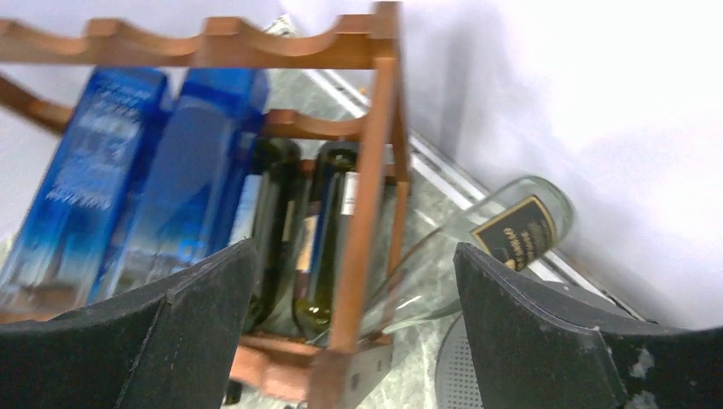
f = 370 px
Query: If you subtract the horizontal image position of the dark green labelled bottle at pixel [267, 204] from that of the blue bottle at pixel [51, 267], measured from the left edge, is the result positive?
Result: no
Query: Moving sideways at a steady speed, the blue bottle at pixel [51, 267] would exit the picture slowest by heading which way, right or left?
Result: right
Query: Suppose the dark green labelled bottle at pixel [267, 204] were carried across to the other side of the gripper. Would the gripper then be to the left of it, as the camera sees it?
Result: yes
